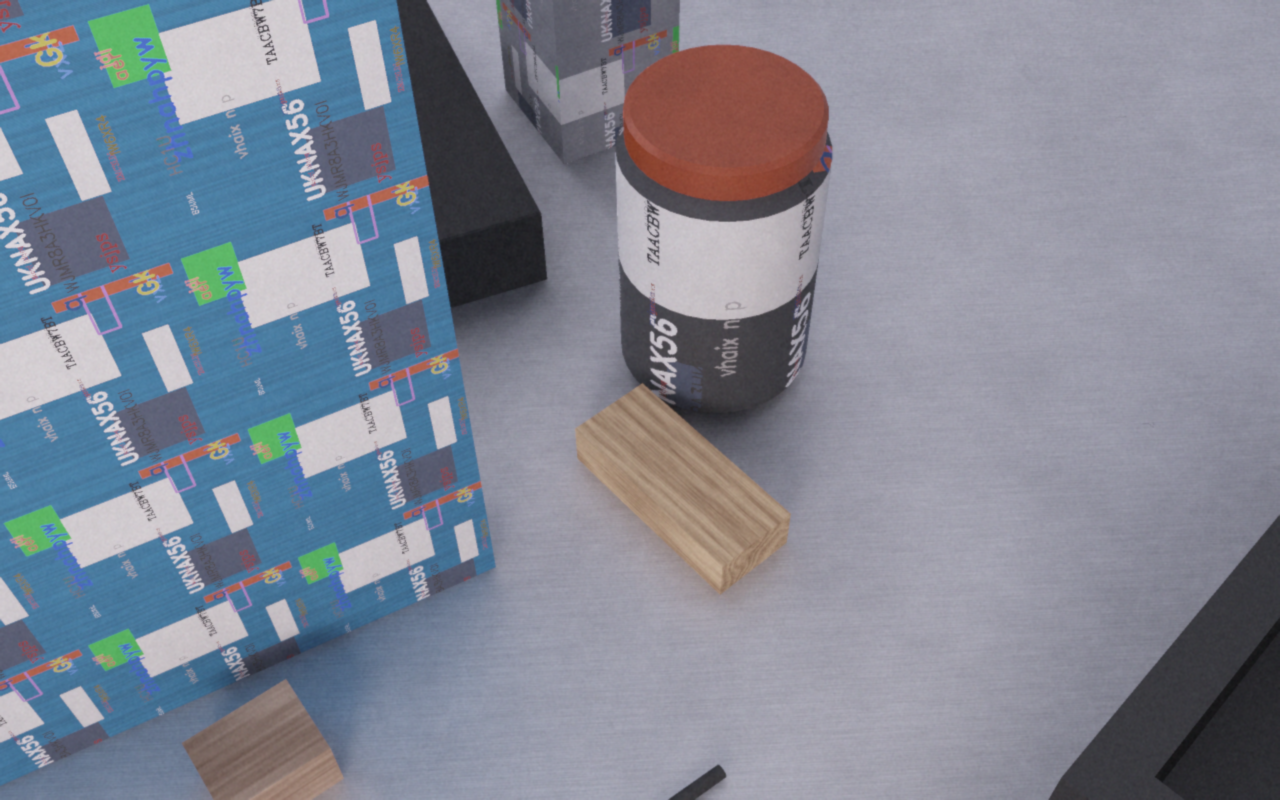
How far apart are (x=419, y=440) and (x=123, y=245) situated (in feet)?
0.42

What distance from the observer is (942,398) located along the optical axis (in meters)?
0.54

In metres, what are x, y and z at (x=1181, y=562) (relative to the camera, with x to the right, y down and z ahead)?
(0.204, 0.061, 0.492)

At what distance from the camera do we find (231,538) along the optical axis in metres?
0.41

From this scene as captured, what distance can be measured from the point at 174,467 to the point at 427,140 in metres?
0.26

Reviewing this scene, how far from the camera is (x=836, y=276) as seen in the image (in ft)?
1.93

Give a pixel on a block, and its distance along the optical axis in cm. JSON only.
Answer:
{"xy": [682, 487], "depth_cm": 49.2}

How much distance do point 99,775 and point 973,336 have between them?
0.38m

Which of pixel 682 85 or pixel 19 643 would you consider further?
pixel 682 85

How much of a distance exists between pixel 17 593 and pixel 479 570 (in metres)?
0.16

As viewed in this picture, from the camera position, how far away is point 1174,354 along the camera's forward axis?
0.56 meters

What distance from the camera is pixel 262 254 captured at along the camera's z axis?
335 millimetres

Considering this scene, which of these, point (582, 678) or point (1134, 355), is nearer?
point (582, 678)

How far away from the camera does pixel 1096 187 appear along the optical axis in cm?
62.5

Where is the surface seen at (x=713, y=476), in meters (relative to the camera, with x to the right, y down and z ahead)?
(0.028, 0.029, 0.495)

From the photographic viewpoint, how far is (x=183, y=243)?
321mm

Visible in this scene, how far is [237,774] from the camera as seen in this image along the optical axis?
417 mm

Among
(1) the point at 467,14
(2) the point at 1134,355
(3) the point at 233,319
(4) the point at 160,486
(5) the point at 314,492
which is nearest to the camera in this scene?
(3) the point at 233,319
